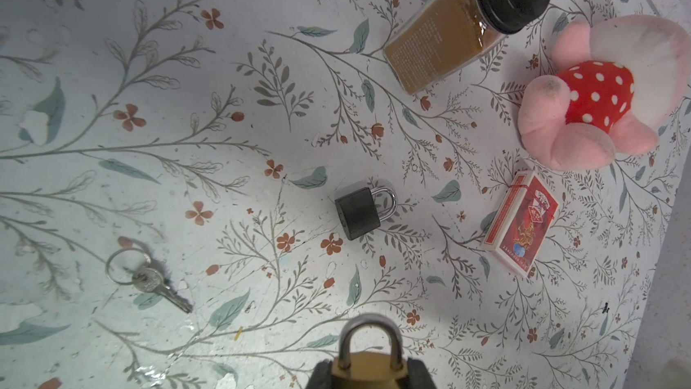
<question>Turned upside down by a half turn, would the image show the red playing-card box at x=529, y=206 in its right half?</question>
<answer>No</answer>
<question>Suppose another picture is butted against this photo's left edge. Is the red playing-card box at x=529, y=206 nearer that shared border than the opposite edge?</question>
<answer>No</answer>
